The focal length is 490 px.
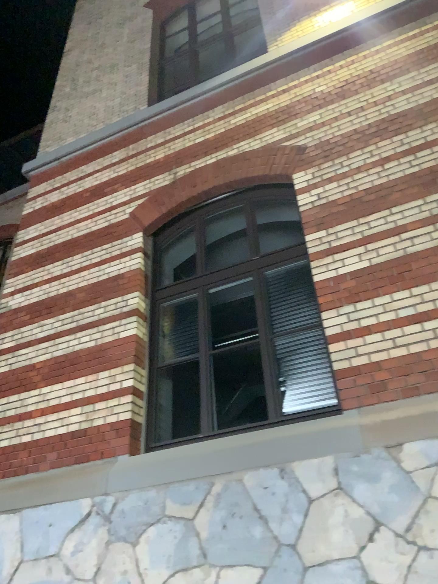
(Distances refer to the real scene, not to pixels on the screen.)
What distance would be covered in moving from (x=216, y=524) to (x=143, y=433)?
1.63m

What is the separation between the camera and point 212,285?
4.70m

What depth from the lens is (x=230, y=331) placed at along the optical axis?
14.2 feet

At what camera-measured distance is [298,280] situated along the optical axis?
433 centimetres

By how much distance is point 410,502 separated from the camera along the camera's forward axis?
2.72m

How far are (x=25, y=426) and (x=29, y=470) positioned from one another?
41 cm

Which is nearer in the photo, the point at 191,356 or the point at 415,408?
the point at 415,408

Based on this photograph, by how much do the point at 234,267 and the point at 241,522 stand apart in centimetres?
235

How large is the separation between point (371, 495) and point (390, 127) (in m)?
3.19

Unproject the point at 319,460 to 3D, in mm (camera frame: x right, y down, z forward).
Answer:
(634, 1094, 3037)

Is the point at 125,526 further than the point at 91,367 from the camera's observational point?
No

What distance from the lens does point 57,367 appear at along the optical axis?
4.63m

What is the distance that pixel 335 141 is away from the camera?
4.64 m

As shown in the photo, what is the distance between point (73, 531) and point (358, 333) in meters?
2.51

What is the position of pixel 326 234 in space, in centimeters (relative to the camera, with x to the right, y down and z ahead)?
(91, -43, 409)

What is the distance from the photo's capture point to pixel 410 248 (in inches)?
145

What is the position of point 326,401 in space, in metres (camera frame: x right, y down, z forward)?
(0.81, 0.86, 3.61)

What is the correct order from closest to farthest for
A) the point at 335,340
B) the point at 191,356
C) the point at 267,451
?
the point at 267,451, the point at 335,340, the point at 191,356

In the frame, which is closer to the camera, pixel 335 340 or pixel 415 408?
pixel 415 408

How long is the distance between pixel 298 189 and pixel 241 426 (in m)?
2.21

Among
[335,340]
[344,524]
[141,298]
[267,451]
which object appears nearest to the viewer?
[344,524]

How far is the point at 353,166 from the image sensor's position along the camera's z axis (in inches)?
172

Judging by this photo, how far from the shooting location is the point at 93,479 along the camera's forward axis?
3.68 m
